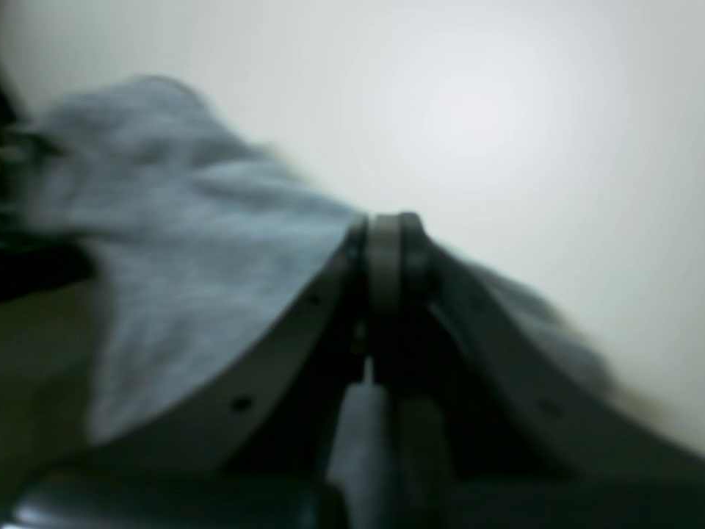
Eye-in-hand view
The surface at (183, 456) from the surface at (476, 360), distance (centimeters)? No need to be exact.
roughly 4 cm
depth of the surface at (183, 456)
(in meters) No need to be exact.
0.05 m, roughly.
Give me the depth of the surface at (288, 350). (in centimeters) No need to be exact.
Looks like 7 cm.
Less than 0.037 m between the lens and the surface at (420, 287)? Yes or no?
No.
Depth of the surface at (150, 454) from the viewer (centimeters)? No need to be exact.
It's about 5 cm away.
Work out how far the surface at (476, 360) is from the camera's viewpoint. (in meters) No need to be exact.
Roughly 0.07 m from the viewpoint.
